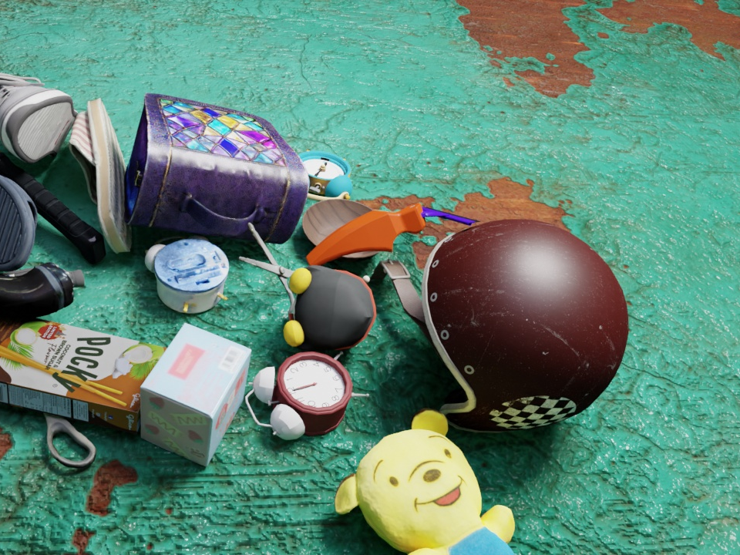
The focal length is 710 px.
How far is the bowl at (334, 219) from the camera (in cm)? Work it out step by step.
Edges: (306, 211), (371, 210)
True size across the view ≈ 8.8 cm
Apparent size = sqrt((371 - 306)^2 + (211 - 210)^2) = 65 px
Distance from the camera = focal length * true size / apparent size = 710 * 8.8 / 65 = 96.1 cm
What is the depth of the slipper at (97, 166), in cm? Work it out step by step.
Edges: (77, 114), (129, 251)
True size across the view ≈ 19.3 cm
Apparent size = sqrt((129 - 77)^2 + (251 - 114)^2) = 147 px
Distance from the camera = focal length * true size / apparent size = 710 * 19.3 / 147 = 93.2 cm
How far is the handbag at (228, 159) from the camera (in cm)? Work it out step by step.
Edges: (130, 157), (307, 191)
True size across the view ≈ 22.9 cm
Apparent size = sqrt((307 - 130)^2 + (191 - 157)^2) = 180 px
Distance from the camera = focal length * true size / apparent size = 710 * 22.9 / 180 = 90.3 cm
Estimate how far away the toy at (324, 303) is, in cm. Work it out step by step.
Edges: (285, 323), (373, 323)
True size across the view ≈ 10.3 cm
Apparent size = 373 - 285 = 88 px
Distance from the camera = focal length * true size / apparent size = 710 * 10.3 / 88 = 83.1 cm
